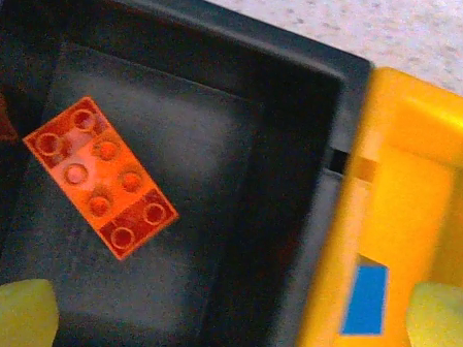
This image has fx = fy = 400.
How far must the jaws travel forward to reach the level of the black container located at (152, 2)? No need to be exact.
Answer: Close to 5 cm.
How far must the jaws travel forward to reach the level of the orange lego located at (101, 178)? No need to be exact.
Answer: Close to 7 cm.
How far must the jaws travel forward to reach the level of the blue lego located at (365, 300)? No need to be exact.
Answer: Close to 6 cm.
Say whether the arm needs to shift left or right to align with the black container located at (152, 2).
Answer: left
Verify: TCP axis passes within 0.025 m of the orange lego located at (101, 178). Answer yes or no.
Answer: no
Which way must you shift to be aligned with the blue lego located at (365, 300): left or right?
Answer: Hmm, right.
